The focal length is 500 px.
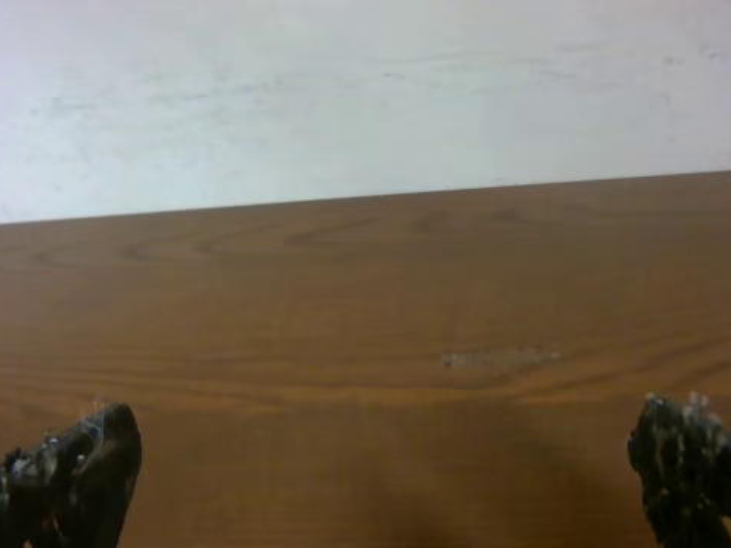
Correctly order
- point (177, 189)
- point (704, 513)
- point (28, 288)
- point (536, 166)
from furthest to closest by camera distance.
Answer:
point (177, 189)
point (536, 166)
point (28, 288)
point (704, 513)

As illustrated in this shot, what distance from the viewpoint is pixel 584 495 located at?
0.841 feet

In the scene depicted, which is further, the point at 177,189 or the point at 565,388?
the point at 177,189

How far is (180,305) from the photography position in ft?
1.498

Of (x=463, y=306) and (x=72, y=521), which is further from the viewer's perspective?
(x=463, y=306)

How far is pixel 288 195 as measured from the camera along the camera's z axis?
0.620 metres

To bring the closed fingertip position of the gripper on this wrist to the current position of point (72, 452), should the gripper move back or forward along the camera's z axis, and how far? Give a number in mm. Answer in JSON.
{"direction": "back", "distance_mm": 19}

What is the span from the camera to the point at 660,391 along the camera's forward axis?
30.8 cm

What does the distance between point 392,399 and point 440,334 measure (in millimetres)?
75

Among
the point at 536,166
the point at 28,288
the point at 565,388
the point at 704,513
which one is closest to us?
the point at 704,513

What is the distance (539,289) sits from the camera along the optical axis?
0.413m

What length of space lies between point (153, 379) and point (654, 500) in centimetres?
35.7

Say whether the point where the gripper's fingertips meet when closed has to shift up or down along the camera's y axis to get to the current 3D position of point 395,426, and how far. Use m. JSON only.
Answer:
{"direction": "down", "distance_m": 0.062}

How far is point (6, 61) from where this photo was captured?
565mm

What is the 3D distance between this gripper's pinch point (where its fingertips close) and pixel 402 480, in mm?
200

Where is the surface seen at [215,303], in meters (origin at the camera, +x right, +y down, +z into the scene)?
(-0.135, 0.027, 0.450)

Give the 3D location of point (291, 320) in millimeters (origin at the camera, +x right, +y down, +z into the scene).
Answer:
(-61, 39, 417)

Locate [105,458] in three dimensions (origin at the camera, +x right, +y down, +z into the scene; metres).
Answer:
(-0.044, 0.031, 0.084)

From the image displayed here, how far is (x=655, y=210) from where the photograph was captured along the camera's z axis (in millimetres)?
506

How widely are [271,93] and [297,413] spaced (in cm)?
38.1

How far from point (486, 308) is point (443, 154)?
245 millimetres

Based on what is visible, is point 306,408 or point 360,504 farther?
point 306,408

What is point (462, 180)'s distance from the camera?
23.36 inches

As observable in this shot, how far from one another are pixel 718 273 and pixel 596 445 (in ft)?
0.750

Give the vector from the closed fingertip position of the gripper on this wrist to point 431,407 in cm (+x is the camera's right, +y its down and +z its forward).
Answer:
(4.1, 5.2, 22.5)

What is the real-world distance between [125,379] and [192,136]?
327mm

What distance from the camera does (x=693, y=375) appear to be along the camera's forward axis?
1.035 ft
